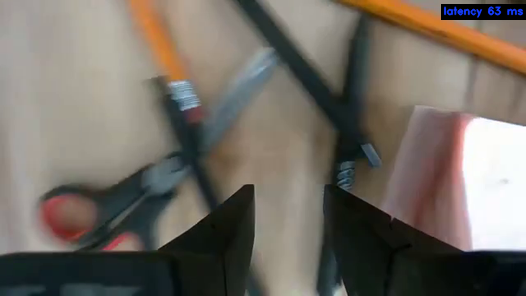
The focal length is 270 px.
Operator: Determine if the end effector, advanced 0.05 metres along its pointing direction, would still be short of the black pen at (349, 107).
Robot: no
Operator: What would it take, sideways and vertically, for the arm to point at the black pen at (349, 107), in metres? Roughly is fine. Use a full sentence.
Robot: The gripper is lined up with the black pen at (349, 107) once it moves 0.03 metres to the right and 0.03 metres up.
